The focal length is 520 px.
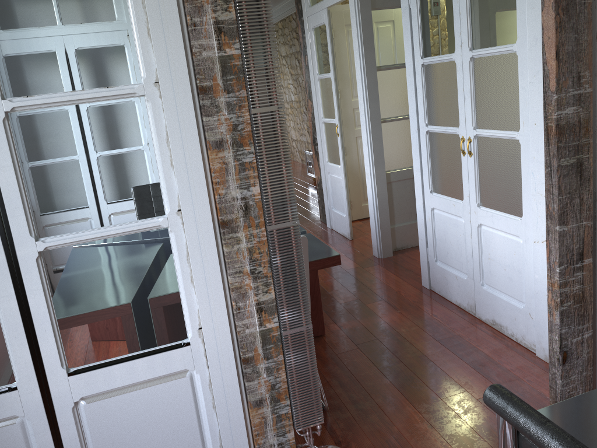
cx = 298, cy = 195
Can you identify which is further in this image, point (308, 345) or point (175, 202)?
point (308, 345)

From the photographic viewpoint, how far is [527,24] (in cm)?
238

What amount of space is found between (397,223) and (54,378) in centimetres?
337

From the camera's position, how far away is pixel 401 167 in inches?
177

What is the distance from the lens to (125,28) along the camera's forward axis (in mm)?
1583

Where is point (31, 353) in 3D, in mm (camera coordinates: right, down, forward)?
(-849, 504, 1640)

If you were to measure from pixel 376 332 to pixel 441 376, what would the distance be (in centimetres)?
61

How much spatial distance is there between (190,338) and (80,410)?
428 millimetres

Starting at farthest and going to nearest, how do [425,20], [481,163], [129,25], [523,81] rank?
[425,20] → [481,163] → [523,81] → [129,25]

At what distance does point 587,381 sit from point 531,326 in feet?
1.64

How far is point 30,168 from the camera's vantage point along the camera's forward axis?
5.14 ft

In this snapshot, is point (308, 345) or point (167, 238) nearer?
point (167, 238)

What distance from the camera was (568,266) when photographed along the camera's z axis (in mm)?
2123

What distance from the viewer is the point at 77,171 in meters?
1.61

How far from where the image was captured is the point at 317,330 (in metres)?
3.23

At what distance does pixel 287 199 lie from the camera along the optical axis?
1.77 m

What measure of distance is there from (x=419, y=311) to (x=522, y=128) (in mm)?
1428

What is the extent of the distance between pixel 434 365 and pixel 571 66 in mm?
1648

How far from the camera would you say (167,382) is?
5.93 ft

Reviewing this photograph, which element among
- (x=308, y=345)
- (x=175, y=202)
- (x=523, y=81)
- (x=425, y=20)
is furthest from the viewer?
(x=425, y=20)

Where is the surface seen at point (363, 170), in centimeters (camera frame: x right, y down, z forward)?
(71, -27, 566)

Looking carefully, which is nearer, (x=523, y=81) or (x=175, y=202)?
(x=175, y=202)

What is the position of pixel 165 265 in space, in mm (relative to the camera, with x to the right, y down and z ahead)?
(-449, 238, 1740)
